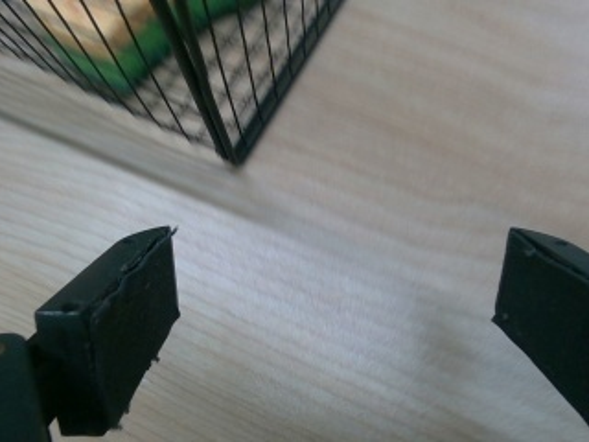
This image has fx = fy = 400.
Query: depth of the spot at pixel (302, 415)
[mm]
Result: 117 millimeters
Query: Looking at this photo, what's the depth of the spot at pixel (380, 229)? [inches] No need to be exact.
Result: 5 inches
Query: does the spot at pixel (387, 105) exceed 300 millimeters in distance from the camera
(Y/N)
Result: N
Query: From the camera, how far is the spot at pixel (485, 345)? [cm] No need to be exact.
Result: 12 centimeters
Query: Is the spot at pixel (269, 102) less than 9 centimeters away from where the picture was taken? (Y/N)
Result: N
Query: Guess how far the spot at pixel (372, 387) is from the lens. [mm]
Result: 119 millimeters
